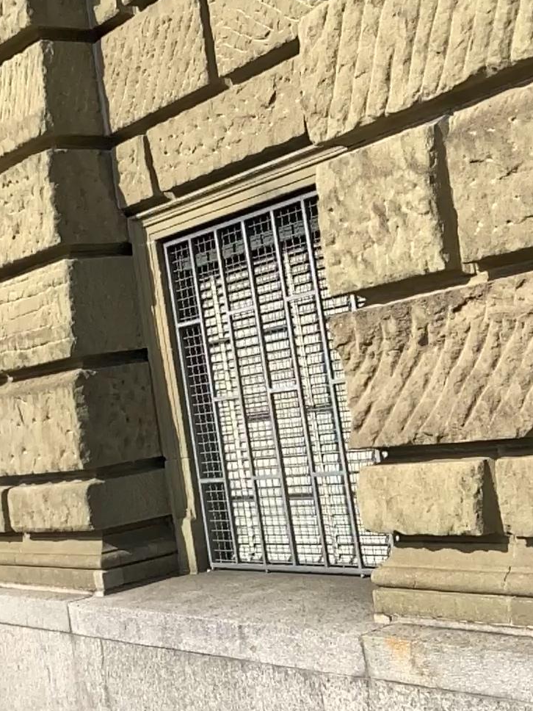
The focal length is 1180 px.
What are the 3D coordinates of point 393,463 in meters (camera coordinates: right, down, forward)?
(0.39, 0.33, 3.69)

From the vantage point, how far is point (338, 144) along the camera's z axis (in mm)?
3760

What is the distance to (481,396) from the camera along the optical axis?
3412 millimetres

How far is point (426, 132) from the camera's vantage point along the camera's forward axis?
352cm

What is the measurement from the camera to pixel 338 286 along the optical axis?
3.77m

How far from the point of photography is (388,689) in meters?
3.62

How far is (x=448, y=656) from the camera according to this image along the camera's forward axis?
348cm

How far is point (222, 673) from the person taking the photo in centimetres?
425

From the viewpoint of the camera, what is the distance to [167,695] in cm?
449

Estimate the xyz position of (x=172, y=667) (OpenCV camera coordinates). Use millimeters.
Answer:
(-356, 1177, 4467)

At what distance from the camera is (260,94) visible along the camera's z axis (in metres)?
4.62
